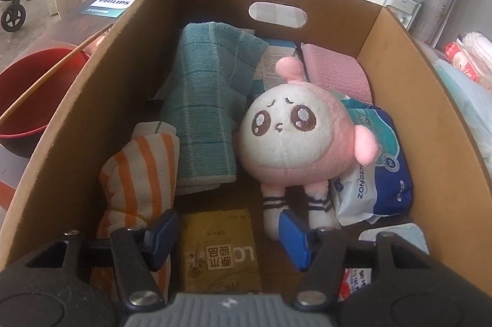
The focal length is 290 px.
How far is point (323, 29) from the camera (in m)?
0.352
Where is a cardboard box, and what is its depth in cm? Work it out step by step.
Pixel: (218, 256)
Edge pixels: (179, 254), (256, 250)
Size in pixels = √((256 - 179)² + (254 - 250)²) = 77 px
True size ≈ 5.1 cm
Distance = focal length · true size / size in pixels = 290 · 5.1 / 77 = 19.2 cm
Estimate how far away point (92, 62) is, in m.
0.153
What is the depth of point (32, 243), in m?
0.097
